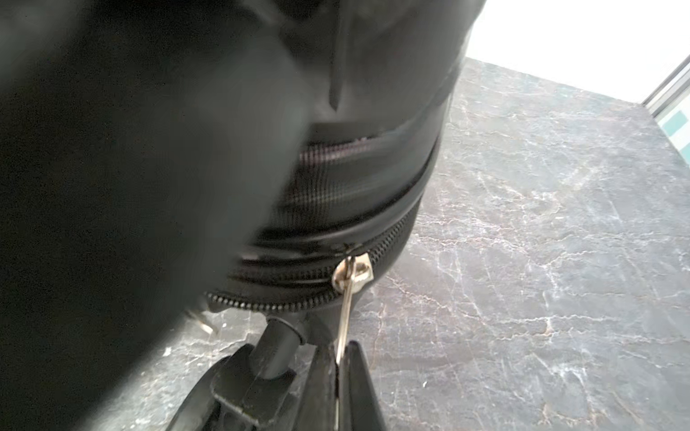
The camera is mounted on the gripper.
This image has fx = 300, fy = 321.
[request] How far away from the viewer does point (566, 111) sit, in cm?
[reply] 42.3
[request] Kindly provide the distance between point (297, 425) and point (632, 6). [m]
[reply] 0.622
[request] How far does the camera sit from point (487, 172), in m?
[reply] 0.320
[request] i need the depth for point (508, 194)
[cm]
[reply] 30.7
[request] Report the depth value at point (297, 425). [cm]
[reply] 7.0
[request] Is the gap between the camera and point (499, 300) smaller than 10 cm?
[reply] no
